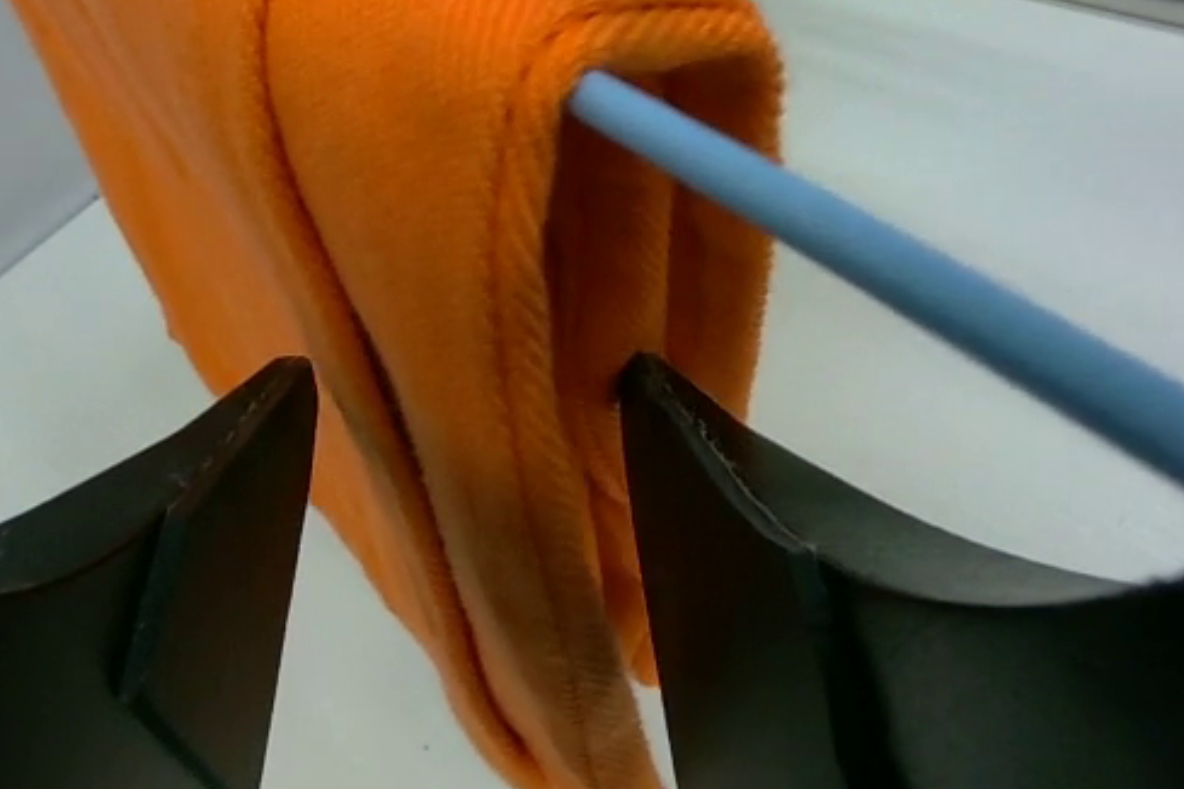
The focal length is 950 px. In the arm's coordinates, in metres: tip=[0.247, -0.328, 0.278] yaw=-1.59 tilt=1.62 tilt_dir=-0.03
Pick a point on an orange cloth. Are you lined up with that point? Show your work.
Orange cloth: pixel (386, 10)
Going straight down, the gripper lands at: (466, 377)
Offset right in the picture ≈ 0.010 m (as if seen from straight overhead; perspective puts the point's pixel left of the landing spot)
Offset up in the picture ≈ 0.002 m
Picture right, in the arm's axes = (cos(yaw), sin(yaw)) = (cos(-1.59), sin(-1.59)) = (-0.019, -1.000)
Picture up, in the arm's axes = (-sin(yaw), cos(yaw)) = (1.000, -0.019)
Move = offset right × picture right + offset up × picture up = 0.010 × (-0.019, -1.000) + 0.002 × (1.000, -0.019) = (0.002, -0.010) m
Target = tip + move = (0.247, -0.328) + (0.002, -0.010) = (0.249, -0.338) m
Distance to move = √(0.002² + (-0.010)²) = 0.010 m
Lined up (within 0.02 m)? 0.010 < 0.02, so yes
